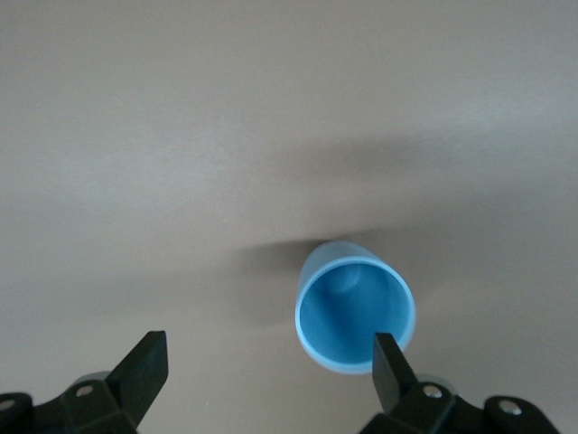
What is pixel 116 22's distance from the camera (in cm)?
28.6

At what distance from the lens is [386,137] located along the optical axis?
30.4 cm

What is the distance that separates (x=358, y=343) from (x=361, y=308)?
4.5 centimetres

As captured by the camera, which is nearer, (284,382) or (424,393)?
(424,393)

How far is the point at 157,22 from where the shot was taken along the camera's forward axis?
286 millimetres

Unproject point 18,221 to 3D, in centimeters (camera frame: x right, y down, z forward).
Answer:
(-24.5, 0.0, 31.1)

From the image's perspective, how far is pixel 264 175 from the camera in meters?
0.308

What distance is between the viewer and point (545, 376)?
34.3 centimetres

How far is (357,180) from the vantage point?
12.19 inches

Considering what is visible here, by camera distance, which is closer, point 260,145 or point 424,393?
point 424,393

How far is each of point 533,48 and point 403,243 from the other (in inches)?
7.77

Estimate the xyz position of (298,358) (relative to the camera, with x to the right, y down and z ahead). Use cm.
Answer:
(0.6, 13.2, 33.6)

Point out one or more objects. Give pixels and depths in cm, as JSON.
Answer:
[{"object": "blue cup", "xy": [355, 316], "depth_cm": 29.0}]

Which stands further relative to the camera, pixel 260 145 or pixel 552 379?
pixel 552 379

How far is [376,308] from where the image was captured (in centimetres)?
28.4

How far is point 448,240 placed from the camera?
0.319 m

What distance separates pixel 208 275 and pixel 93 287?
0.107 m

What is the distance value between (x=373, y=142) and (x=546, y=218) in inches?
6.92
